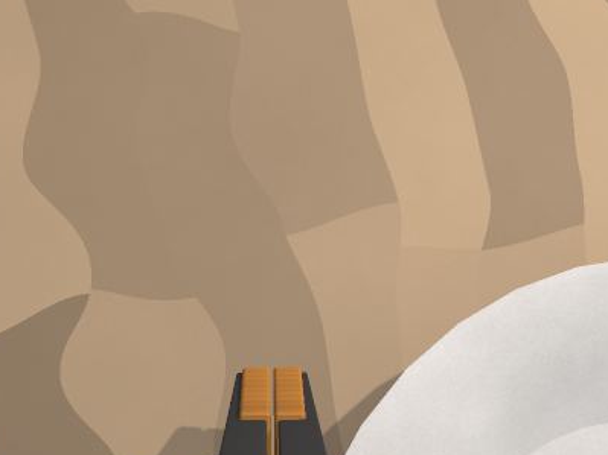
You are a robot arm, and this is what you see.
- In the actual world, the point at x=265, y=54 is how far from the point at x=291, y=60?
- Straight line: 0.7 centimeters.
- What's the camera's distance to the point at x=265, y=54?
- It's roughly 19.9 centimeters from the lens.
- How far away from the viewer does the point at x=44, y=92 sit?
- Depth: 18.8 centimeters.
